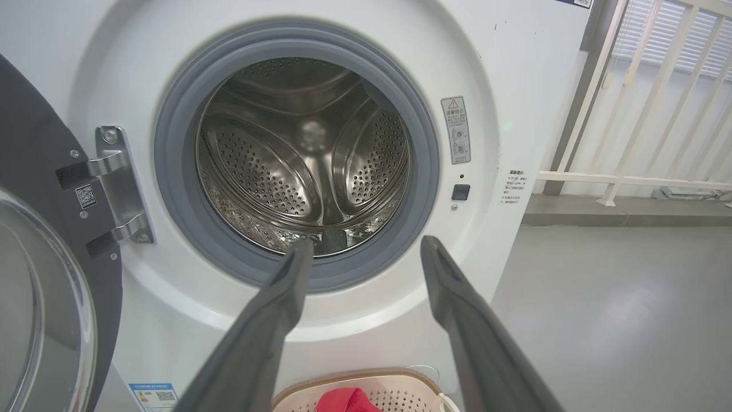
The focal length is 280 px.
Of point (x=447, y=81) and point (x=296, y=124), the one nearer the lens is point (x=447, y=81).
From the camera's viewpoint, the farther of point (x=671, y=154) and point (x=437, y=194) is point (x=671, y=154).
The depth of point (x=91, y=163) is 10.0 inches.
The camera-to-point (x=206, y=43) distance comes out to 10.0 inches.
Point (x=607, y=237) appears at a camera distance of 49.5 inches.
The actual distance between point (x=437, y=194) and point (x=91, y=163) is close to 14.6 inches.
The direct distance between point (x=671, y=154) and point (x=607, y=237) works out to 24.3 inches.
